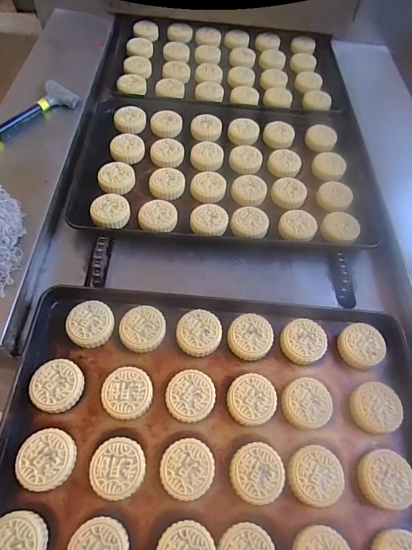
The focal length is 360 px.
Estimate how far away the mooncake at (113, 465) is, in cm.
47.7
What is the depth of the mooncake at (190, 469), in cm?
48.0
